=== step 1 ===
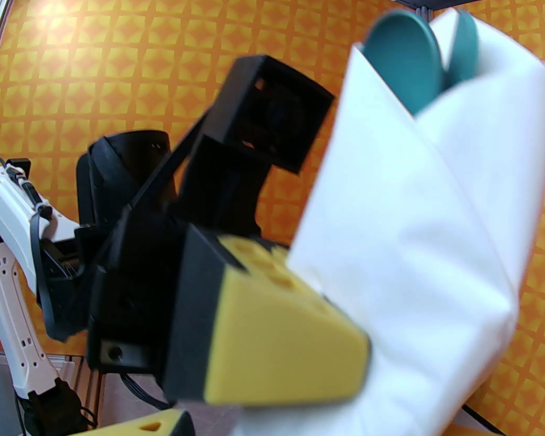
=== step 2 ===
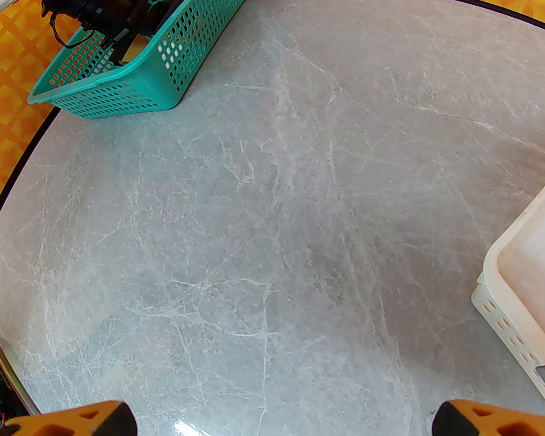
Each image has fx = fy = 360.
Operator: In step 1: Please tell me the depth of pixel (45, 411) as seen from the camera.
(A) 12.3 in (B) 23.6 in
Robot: A
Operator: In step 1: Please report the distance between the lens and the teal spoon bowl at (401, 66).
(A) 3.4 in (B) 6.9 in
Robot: A
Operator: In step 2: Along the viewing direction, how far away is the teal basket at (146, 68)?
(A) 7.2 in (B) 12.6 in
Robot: B
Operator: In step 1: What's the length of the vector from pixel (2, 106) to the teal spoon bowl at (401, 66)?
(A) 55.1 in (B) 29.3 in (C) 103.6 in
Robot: B
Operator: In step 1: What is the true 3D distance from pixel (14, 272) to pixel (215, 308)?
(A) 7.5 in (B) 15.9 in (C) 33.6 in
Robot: B
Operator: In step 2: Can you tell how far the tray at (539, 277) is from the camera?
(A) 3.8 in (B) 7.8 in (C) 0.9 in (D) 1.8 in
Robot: B
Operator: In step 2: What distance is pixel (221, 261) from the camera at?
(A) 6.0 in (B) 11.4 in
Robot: B
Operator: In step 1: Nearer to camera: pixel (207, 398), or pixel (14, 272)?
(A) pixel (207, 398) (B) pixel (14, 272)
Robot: A
